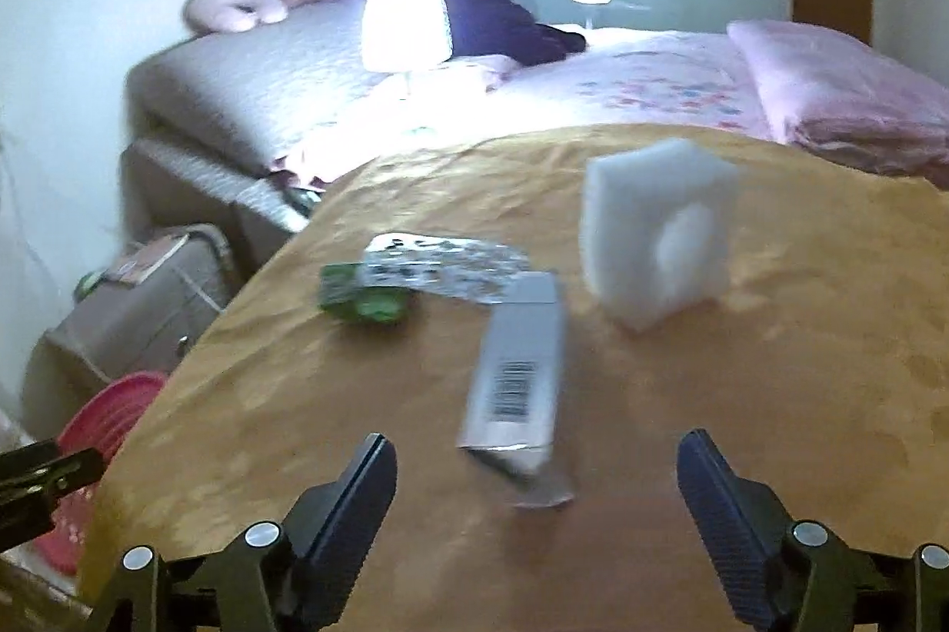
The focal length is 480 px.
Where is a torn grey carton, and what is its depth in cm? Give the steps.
Position in the image: (517, 380)
Opposite edges: (470, 392), (561, 388)
Size in the image = √((561 − 470)² + (392 − 388)²) = 91 px
True size ≈ 3.3 cm
Distance from the camera = focal length × true size ÷ size in the image = 480 × 3.3 ÷ 91 = 17.4 cm
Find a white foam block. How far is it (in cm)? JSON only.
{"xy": [658, 206], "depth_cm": 18.7}
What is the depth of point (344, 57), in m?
1.171
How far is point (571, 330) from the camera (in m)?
0.234
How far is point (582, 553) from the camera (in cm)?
15.1
